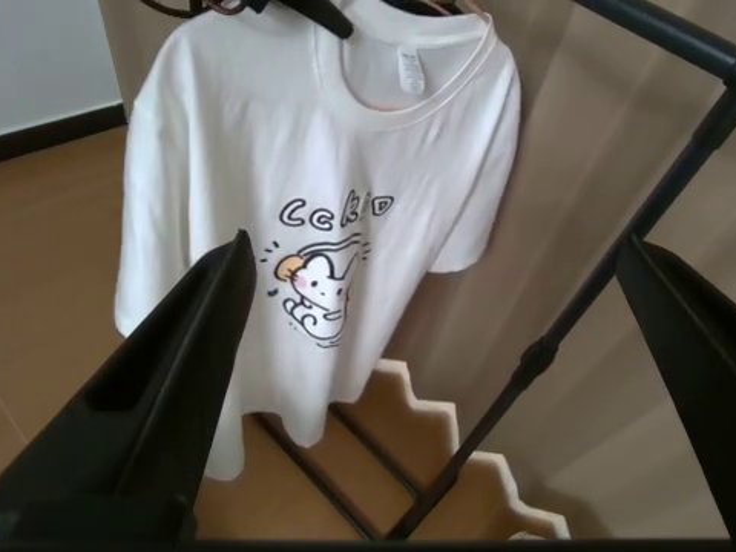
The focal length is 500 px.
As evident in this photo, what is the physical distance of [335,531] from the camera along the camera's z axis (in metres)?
1.151

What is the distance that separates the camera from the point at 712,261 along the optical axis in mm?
629

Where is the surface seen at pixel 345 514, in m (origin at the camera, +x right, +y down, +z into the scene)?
(-0.049, 0.566, 1.170)

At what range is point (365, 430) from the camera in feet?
4.219

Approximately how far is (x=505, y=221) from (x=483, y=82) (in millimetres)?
294

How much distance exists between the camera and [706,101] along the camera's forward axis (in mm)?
534

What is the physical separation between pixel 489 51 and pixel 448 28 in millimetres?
66

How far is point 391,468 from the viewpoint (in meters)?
1.235

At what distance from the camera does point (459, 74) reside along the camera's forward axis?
58.5 cm

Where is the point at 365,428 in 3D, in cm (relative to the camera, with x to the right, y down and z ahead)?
(-0.1, 39.9, 129.1)

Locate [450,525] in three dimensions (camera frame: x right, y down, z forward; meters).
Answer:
(0.205, 0.614, 1.194)

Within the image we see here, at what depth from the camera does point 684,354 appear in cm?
10.6

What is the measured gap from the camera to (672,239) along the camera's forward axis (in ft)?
2.133

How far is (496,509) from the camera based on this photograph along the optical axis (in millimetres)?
1229
